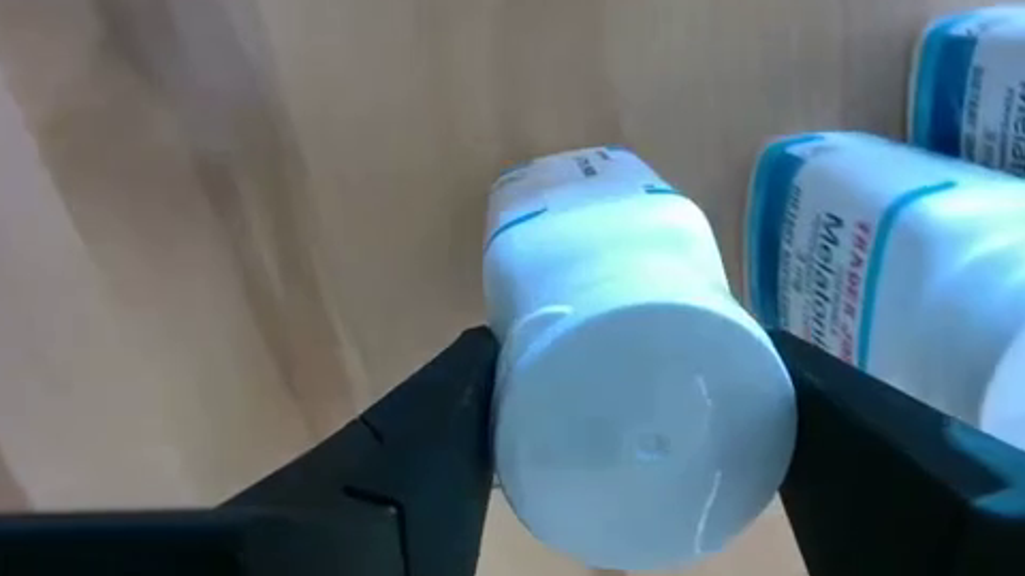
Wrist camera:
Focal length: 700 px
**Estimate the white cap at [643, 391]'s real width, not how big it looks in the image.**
Maybe 3.9 centimeters.

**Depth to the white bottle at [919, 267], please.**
Approximately 11.6 centimeters.

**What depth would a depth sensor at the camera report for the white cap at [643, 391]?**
About 8.7 centimeters from the camera.

